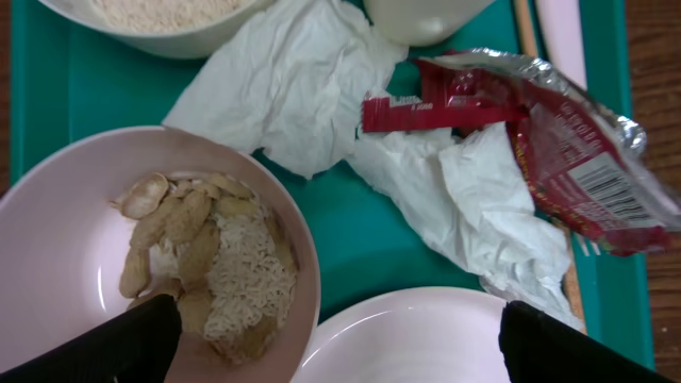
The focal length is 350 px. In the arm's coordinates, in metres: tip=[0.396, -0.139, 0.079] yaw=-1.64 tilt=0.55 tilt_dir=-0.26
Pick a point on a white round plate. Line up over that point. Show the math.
White round plate: pixel (417, 335)
Spot straight below the gripper: (327, 290)
Offset right in the image ≈ 0.049 m
Offset up in the image ≈ -0.032 m
Image right, in the arm's axes = (cos(yaw), sin(yaw)) = (cos(-1.64), sin(-1.64)) = (-0.069, -0.998)
Image up, in the arm's axes = (-sin(yaw), cos(yaw)) = (0.998, -0.069)
Move = offset right × image right + offset up × image up = 0.049 × (-0.069, -0.998) + (-0.032) × (0.998, -0.069) = (-0.035, -0.047) m
Goal = tip + move = (0.396, -0.139) + (-0.035, -0.047) = (0.361, -0.186) m
Length of the move = √((-0.035)² + (-0.047)²) = 0.059 m
Already lined up (within 0.02 m)? 0.059 ≥ 0.02, so no
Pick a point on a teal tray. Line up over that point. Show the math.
Teal tray: pixel (93, 86)
Spot straight below the gripper: (327, 290)
Offset right in the image ≈ -0.114 m
Offset up in the image ≈ 0.090 m
Image right, in the arm's axes = (cos(yaw), sin(yaw)) = (cos(-1.64), sin(-1.64)) = (-0.069, -0.998)
Image up, in the arm's axes = (-sin(yaw), cos(yaw)) = (0.998, -0.069)
Move = offset right × image right + offset up × image up = -0.114 × (-0.069, -0.998) + 0.090 × (0.998, -0.069) = (0.098, 0.108) m
Goal = tip + move = (0.396, -0.139) + (0.098, 0.108) = (0.494, -0.031) m
Length of the move = √(0.098² + 0.108²) = 0.146 m
Already lined up (within 0.02 m)? 0.146 ≥ 0.02, so no
